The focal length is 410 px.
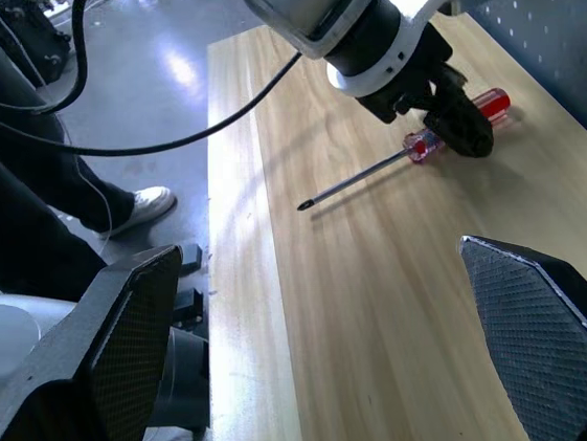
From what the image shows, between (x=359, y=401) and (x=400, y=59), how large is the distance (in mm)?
199

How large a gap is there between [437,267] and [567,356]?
19.3 cm

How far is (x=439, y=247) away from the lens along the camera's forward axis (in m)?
0.261

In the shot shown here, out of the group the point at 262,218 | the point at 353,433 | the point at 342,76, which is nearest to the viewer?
the point at 353,433

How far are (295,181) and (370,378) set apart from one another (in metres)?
0.168

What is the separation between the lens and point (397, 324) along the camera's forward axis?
0.239 metres

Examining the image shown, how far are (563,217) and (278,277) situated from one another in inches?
7.17

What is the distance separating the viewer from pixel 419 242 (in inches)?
10.56

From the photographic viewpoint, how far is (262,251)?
303mm

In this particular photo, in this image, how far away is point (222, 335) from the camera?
271 millimetres

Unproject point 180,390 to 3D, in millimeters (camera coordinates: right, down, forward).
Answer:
(-101, 152, 358)

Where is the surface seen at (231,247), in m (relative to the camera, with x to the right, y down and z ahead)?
(-0.048, 0.021, 0.315)

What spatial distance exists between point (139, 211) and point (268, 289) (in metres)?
1.292

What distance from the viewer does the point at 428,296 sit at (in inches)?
9.60

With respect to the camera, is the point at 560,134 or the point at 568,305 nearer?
the point at 568,305

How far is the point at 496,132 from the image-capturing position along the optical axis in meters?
0.305

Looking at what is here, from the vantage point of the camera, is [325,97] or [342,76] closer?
[342,76]

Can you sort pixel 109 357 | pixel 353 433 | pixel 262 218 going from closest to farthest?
pixel 109 357 < pixel 353 433 < pixel 262 218

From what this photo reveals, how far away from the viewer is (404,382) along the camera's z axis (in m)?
0.218

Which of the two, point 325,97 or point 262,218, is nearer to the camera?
point 262,218

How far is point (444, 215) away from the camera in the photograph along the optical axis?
0.901ft

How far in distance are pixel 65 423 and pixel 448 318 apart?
21.3cm

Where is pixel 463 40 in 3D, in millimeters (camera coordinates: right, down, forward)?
(157, -167, 382)
